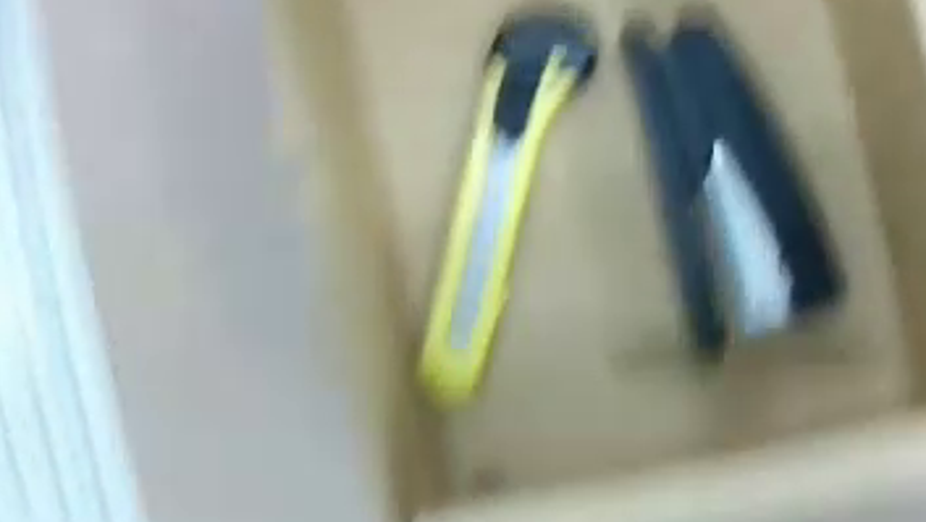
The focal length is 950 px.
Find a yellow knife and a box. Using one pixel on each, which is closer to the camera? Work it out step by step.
Yellow knife: pixel (494, 216), depth: about 34.1 cm
Box: pixel (683, 497), depth: about 25.7 cm
Compare the depths: 25.7 < 34.1
Answer: box
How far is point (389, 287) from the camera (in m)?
0.331
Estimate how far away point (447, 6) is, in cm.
34.0
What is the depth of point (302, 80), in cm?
27.8
